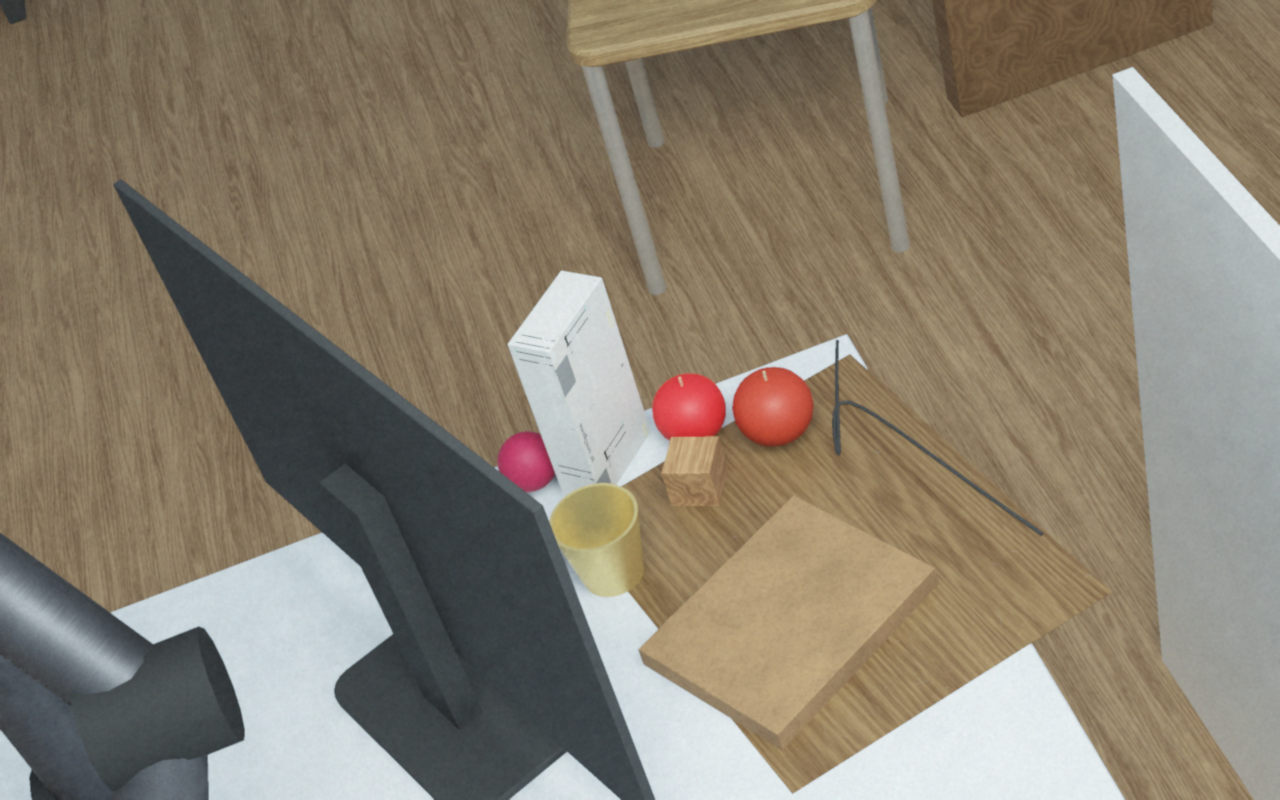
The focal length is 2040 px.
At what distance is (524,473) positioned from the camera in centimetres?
186.5

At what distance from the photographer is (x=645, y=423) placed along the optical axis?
1.91m

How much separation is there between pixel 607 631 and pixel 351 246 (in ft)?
5.86

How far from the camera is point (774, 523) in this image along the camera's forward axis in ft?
5.82

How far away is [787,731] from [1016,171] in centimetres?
173.0

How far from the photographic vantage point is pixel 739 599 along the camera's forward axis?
1.72m

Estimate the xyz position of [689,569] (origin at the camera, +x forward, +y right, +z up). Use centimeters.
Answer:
(178.8, 4.3, -14.9)

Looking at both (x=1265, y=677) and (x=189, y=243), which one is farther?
(x=1265, y=677)

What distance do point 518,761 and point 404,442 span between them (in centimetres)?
38.4

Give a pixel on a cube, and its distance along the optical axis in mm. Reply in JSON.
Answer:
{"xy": [695, 471], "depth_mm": 1808}

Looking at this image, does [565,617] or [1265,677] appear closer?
[565,617]

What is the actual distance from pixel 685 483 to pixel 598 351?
14.1 cm

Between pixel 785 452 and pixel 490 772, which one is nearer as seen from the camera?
pixel 490 772

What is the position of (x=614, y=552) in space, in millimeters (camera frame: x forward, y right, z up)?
(1736, -22, -130)

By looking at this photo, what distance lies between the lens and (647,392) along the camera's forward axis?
2997mm

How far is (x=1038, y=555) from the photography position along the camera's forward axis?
5.608ft

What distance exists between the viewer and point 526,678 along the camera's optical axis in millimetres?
1527

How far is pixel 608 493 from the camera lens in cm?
178.2
